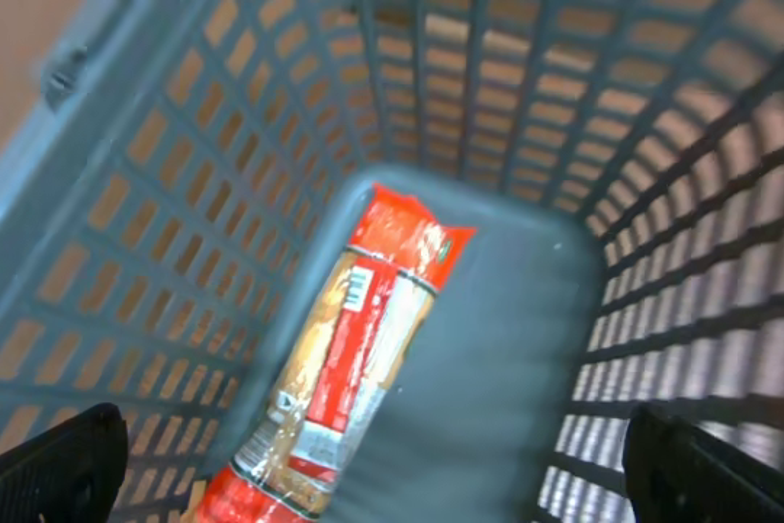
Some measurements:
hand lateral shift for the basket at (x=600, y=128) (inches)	right: 5.6
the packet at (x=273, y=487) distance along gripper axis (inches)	6.1
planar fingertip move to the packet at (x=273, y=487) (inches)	left: 2.6; down: 8.4
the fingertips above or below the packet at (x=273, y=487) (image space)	above
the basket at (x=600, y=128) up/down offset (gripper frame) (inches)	up: 0.8
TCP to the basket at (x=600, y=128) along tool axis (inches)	8.8
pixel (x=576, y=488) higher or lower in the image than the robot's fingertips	lower
